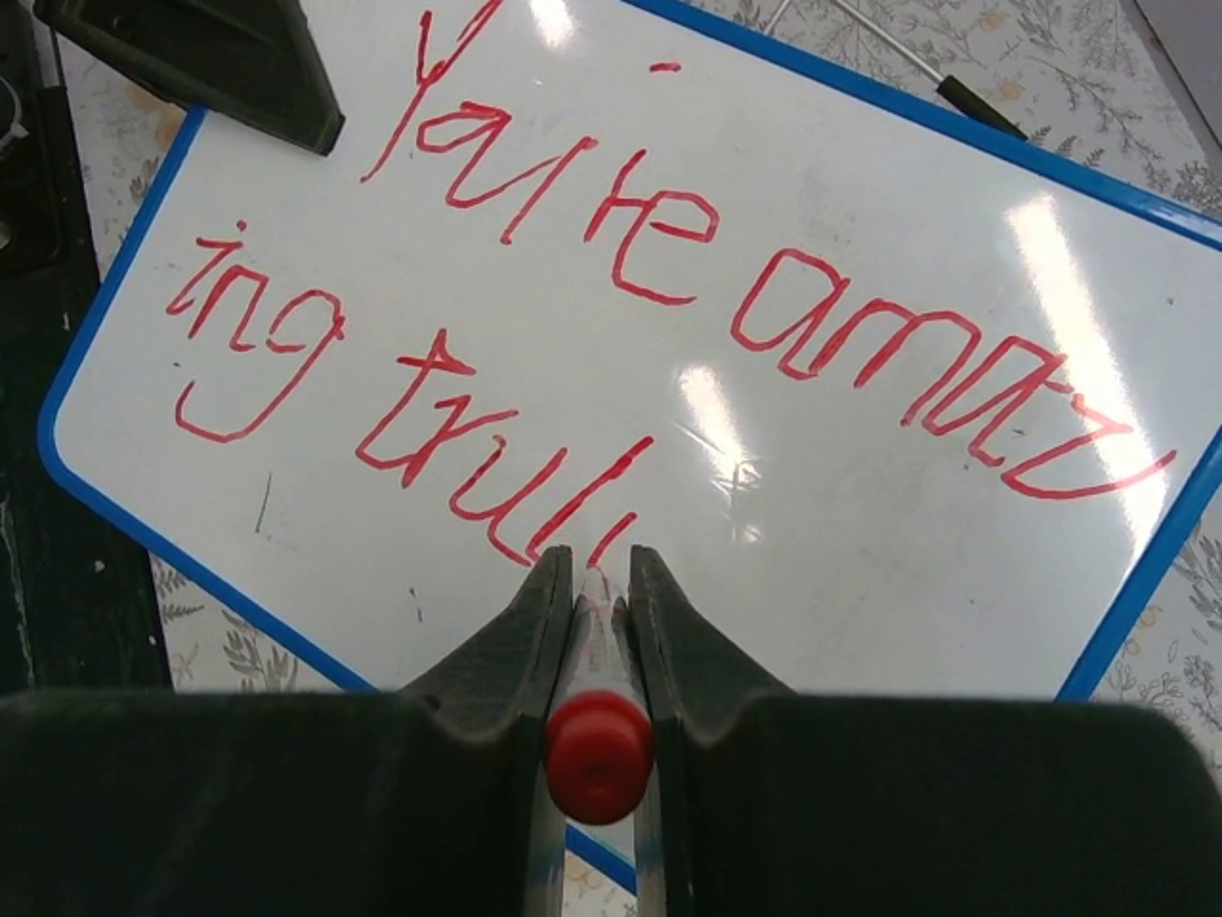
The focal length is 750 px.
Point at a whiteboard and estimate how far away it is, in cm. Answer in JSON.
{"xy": [625, 272], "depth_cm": 19.8}
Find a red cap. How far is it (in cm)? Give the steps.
Pixel: (600, 736)
Edge pixels: (598, 692), (598, 824)
Apparent span = 824 - 692 = 132 px
Real span ≈ 1.2 cm
Depth = focal length * real span / apparent span = 750 * 1.2 / 132 = 6.8 cm
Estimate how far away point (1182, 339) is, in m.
0.171
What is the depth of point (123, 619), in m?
0.401
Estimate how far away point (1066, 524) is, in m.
0.175
